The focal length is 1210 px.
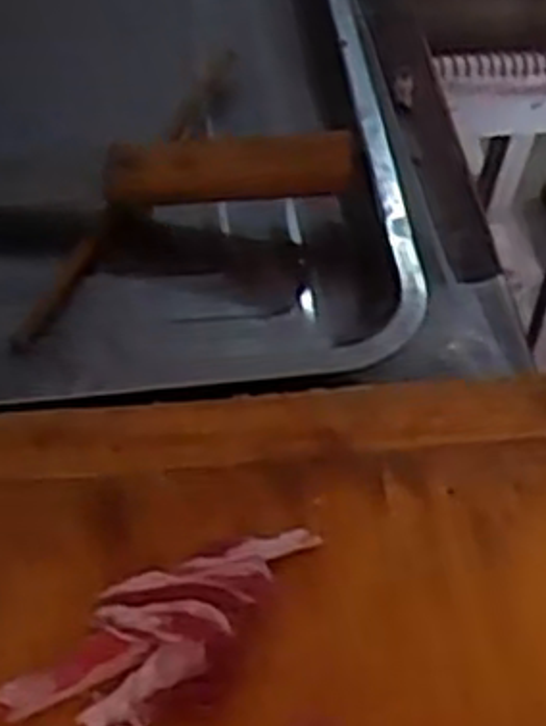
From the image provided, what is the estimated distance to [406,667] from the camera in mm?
400

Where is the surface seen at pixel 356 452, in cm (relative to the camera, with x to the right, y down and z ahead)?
(3.1, 3.3, 44.9)

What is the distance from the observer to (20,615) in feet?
1.349

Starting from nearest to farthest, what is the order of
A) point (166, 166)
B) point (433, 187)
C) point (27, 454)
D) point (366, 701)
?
point (366, 701) < point (27, 454) < point (166, 166) < point (433, 187)

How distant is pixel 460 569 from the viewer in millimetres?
420

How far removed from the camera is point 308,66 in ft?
2.009

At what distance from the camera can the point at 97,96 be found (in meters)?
0.602

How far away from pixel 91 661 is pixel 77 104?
312 millimetres

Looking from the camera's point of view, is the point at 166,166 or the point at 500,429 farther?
the point at 166,166

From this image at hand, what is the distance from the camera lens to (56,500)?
43.4 cm

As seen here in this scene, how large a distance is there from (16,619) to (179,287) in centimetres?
18.1

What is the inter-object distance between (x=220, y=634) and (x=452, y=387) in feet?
0.447

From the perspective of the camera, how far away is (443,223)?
0.577 m

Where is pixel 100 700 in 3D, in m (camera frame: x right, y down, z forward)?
(-0.056, 0.109, 0.392)

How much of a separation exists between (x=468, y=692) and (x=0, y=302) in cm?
25.6

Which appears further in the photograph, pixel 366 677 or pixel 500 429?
pixel 500 429

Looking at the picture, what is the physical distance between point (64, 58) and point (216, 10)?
0.085 metres

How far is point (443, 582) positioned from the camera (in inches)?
16.40

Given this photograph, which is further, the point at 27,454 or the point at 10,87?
the point at 10,87

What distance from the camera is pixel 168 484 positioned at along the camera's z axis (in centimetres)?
43.9

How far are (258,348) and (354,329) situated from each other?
0.051 meters

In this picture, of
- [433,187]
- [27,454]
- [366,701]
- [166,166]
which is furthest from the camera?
[433,187]

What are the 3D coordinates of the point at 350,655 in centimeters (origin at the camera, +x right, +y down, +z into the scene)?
(2.6, 9.6, 40.1)
